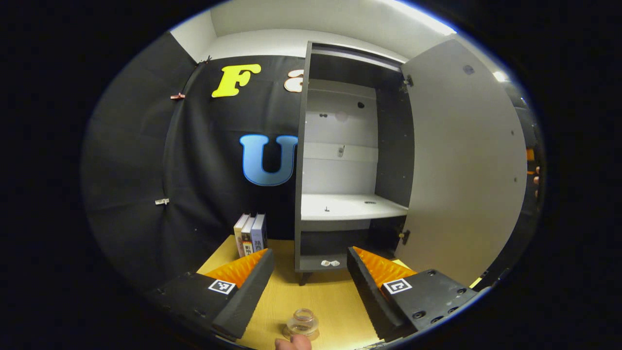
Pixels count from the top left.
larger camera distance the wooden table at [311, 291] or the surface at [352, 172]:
the surface at [352, 172]
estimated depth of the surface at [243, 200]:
78.7 centimeters
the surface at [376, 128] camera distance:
65.4 centimeters
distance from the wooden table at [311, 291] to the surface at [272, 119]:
91.5 centimeters
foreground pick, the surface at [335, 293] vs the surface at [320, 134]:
the surface at [335, 293]
